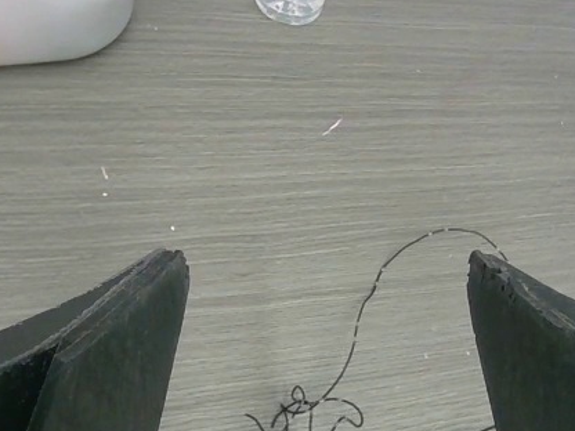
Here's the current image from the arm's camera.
the point at (263,334) depth from viewpoint - 15.1 inches.
the point at (459,341) depth from viewpoint - 15.9 inches.
the point at (331,227) depth from viewpoint - 16.7 inches.
the point at (208,134) depth from viewpoint - 17.3 inches.
the point at (241,279) depth from viewpoint - 15.7 inches.
